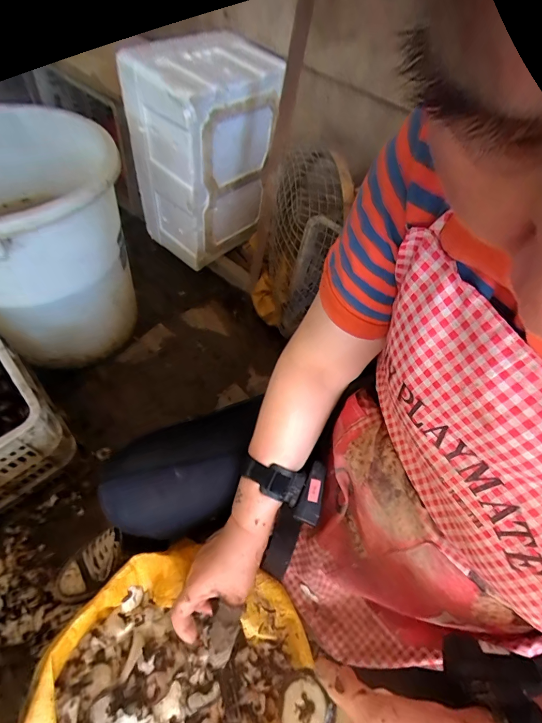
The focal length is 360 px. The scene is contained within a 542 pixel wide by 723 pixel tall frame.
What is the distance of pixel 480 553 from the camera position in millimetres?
249

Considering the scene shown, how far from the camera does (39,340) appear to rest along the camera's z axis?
873 millimetres

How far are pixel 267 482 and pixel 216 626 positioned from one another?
0.147 meters

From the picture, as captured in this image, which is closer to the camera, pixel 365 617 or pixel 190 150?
pixel 365 617

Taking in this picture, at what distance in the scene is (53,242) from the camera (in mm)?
670

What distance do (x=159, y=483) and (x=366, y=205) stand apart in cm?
35.0

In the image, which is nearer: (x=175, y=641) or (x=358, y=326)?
(x=358, y=326)

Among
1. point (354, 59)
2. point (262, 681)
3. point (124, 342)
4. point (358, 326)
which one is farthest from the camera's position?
point (124, 342)

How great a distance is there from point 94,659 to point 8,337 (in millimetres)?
693

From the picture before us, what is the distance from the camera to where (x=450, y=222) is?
211 mm

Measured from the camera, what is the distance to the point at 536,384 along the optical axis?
19.3 cm

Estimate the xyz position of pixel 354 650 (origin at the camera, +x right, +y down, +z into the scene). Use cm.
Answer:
(9.7, 33.5, 41.6)

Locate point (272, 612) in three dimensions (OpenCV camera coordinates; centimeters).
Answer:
(0.2, 30.7, 43.9)

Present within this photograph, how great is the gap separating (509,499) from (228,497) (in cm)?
29.7

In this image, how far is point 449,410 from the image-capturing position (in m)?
0.228

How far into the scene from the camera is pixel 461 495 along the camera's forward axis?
0.806ft

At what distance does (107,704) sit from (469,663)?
0.364 meters

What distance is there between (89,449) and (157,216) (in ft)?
2.335

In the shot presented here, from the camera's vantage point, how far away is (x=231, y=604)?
0.372 meters

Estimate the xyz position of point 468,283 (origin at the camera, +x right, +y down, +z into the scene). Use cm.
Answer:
(11.6, -4.6, 21.1)

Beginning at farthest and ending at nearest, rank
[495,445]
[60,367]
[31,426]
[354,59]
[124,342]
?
[124,342] > [60,367] > [354,59] > [31,426] > [495,445]

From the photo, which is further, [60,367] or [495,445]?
[60,367]

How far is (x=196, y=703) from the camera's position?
38.5 cm
